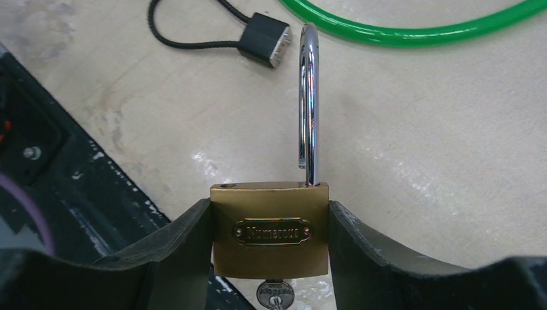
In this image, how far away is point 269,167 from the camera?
0.24m

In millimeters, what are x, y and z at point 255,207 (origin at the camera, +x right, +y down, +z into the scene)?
(-9, 24, 137)

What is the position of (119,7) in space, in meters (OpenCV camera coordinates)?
(-0.148, -0.142, 0.285)

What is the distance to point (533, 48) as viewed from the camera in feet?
0.64

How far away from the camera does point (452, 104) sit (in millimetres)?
205

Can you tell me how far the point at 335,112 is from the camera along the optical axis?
0.742ft

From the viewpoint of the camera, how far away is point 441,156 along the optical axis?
0.20 m

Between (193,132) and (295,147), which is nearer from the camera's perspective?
(295,147)

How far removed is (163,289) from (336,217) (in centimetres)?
7.1

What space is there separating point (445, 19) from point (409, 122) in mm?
77

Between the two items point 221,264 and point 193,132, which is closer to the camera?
point 221,264

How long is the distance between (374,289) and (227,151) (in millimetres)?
189

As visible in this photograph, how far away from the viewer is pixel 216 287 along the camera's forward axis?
0.24 metres

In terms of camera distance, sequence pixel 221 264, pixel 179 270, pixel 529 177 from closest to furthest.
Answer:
pixel 179 270, pixel 221 264, pixel 529 177

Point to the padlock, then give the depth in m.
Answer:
[270,230], 0.137 m

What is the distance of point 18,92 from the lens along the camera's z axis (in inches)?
11.90

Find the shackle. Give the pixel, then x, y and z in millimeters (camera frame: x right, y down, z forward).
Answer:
[308, 93], at (16, -29, 138)

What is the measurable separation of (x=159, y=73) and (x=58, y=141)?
12.4 cm

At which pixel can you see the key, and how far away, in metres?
[276, 298], 0.139 metres

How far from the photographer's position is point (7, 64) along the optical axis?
31.6 centimetres
